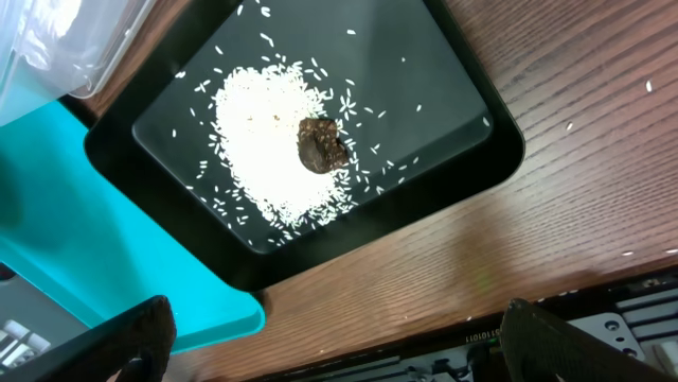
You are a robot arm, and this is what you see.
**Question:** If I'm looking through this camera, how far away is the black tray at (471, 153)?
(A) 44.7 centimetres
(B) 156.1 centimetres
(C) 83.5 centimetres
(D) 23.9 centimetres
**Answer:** (D) 23.9 centimetres

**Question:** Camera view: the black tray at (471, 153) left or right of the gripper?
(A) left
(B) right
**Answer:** (B) right

